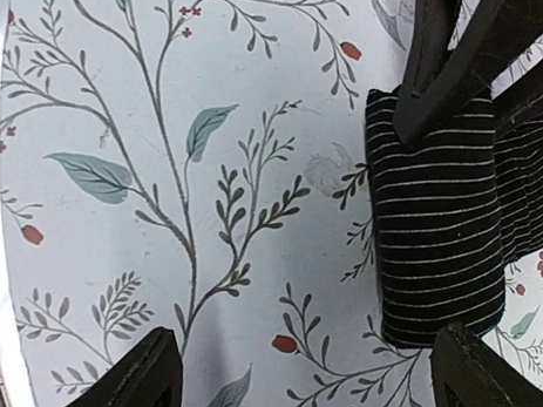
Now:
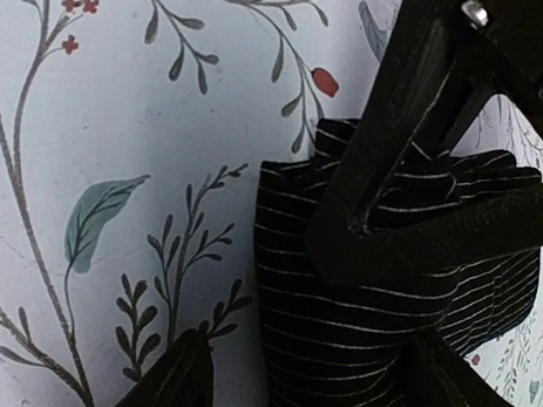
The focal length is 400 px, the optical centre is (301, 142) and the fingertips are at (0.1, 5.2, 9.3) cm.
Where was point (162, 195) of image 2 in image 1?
[247, 116]
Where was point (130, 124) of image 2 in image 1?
[225, 75]
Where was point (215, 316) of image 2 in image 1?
[283, 199]
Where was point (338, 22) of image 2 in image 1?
[356, 13]
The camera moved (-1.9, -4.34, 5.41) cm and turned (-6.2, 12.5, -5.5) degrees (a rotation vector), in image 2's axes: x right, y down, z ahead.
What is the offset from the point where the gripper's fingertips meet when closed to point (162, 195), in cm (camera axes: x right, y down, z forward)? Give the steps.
Match in image 1: (247, 116)
Lens distortion: small
Corrected for the turn = (247, 116) rotated by (6.2, -12.5, 5.5) degrees = (158, 59)
Parallax in y = 59 − 195 = -136 px
Pixels from centre = 59 − 142 = -83 px
Depth = (focal length × move down − pixels from centre × move ahead) / parallax = (400 × (-4.34) − (-83) × 5.41) / (-136) = (-1736 − (-449.03)) / (-136) = -1286.97 / (-136) = 9.5 cm
Right of the camera ≈ -3.5 cm
Down from the camera ≈ 1.3 cm
Offset = (right, down, depth) − fingertips = (-3.5, 1.3, 9.5) − (0.1, 5.2, 9.3) = (-3.6, -3.9, 0.2) cm
Between the fingers? no
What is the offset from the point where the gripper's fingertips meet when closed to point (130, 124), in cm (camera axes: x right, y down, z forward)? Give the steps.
Match in image 1: (225, 75)
Lens distortion: noticeable, but triangulation still works here
Corrected for the turn = (225, 75) rotated by (6.2, -12.5, 5.5) degrees = (136, 11)
Parallax in y = 11 − 124 = -113 px
Pixels from centre = 11 − 142 = -131 px
Depth = (focal length × move down − pixels from centre × move ahead) / parallax = (400 × (-4.34) − (-131) × 5.41) / (-113) = (-1736 − (-708.71)) / (-113) = -1027.29 / (-113) = 9.1 cm
Right of the camera ≈ -4.2 cm
Down from the camera ≈ -0.4 cm
Offset = (right, down, depth) − fingertips = (-4.2, -0.4, 9.1) − (0.1, 5.2, 9.3) = (-4.3, -5.6, -0.2) cm
Between the fingers? no
